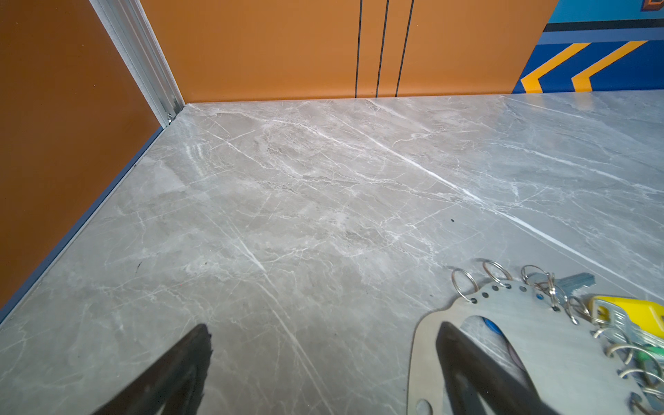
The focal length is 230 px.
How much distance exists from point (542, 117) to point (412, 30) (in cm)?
21.8

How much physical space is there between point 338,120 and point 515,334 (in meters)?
0.287

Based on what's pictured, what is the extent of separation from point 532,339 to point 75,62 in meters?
0.512

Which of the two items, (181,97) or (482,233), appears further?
(181,97)

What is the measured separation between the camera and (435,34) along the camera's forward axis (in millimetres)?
358

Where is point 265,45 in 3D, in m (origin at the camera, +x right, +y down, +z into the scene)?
(-0.093, -0.235, 0.371)

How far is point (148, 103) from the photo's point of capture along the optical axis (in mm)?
381

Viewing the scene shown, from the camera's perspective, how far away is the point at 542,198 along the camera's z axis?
22.9 centimetres

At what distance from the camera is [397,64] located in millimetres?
386

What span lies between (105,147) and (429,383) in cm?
42.3

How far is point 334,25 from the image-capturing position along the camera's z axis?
13.83 inches

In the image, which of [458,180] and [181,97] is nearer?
[458,180]

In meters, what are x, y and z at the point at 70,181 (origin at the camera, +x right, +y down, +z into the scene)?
(-0.285, -0.023, 0.261)

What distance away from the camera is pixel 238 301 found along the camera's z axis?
17.6 cm

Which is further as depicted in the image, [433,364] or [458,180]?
[458,180]

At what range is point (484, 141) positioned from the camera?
292 millimetres

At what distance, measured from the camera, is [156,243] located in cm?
21.4
